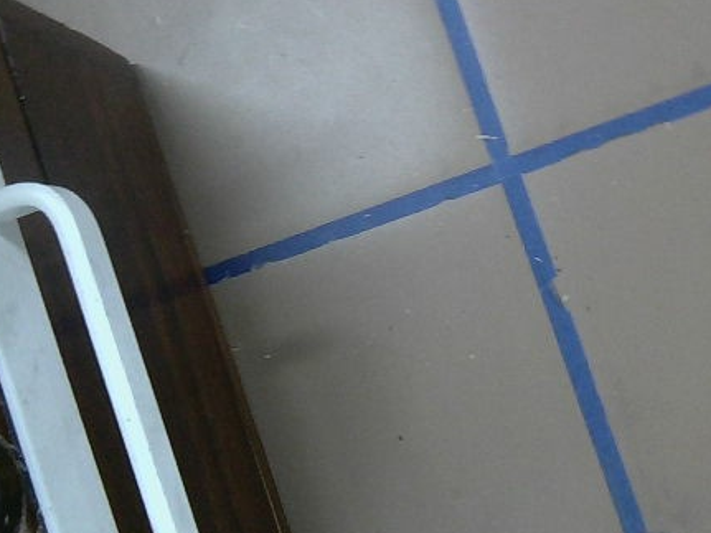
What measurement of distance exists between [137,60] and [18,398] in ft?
0.762

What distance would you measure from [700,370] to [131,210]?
0.261 m

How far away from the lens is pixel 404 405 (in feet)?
1.210

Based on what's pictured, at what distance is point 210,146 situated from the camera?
39.0cm

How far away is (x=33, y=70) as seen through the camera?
29.4 cm

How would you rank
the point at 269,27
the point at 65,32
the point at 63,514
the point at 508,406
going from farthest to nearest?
the point at 269,27, the point at 508,406, the point at 65,32, the point at 63,514

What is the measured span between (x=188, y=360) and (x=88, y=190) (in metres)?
0.087

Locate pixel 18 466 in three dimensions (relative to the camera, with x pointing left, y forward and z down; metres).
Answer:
(0.097, 0.218, 0.057)

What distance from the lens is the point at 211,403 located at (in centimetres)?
34.9

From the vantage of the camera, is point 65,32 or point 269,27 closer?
point 65,32

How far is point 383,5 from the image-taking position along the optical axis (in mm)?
368

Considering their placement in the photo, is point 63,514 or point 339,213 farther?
point 339,213

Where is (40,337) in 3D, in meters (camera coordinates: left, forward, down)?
(0.100, 0.241, 0.022)

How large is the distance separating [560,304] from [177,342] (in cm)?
17.4

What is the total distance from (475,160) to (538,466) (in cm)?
14.6

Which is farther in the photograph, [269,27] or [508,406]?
[269,27]

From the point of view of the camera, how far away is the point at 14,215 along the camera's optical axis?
9.32 inches

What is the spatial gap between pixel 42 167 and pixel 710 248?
10.93 inches

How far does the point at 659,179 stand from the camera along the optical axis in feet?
1.114

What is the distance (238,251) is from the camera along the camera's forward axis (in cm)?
38.8

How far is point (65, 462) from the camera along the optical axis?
9.09 inches

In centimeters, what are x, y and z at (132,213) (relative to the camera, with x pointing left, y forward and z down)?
(9.8, 33.6, -2.3)

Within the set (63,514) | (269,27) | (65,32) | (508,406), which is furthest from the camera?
(269,27)
